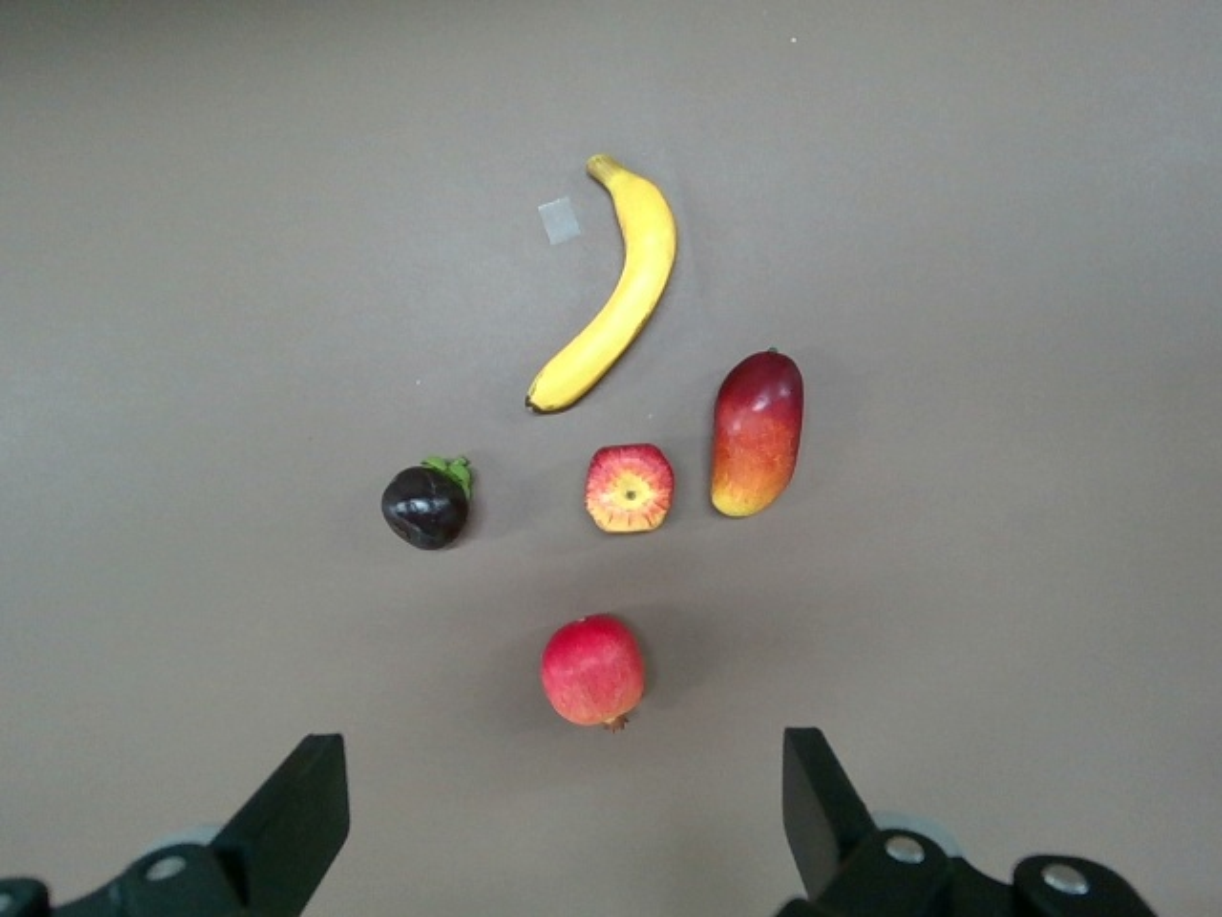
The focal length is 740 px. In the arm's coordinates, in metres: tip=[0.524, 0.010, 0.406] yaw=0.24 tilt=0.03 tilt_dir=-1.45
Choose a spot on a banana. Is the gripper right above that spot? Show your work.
Banana: at (575, 371)
Going straight down, the gripper lands at: (605, 493)
Gap right in the image ~ -0.020 m
Gap up in the image ~ 0.085 m
Image right, in the arm's axes = (cos(yaw), sin(yaw)) = (cos(0.24), sin(0.24)) = (0.971, 0.238)
Image up, in the arm's axes = (-sin(yaw), cos(yaw)) = (-0.238, 0.971)
Move = gap right * image right + gap up * image up = -0.020 * (0.971, 0.238) + 0.085 * (-0.238, 0.971) = (-0.040, 0.078) m
New position = tip + move = (0.524, 0.010) + (-0.040, 0.078) = (0.484, 0.088) m
Length of the move = sqrt((-0.040)**2 + 0.078**2) = 0.088 m
Lined up (within 0.02 m)? 0.088 >= 0.02, so no
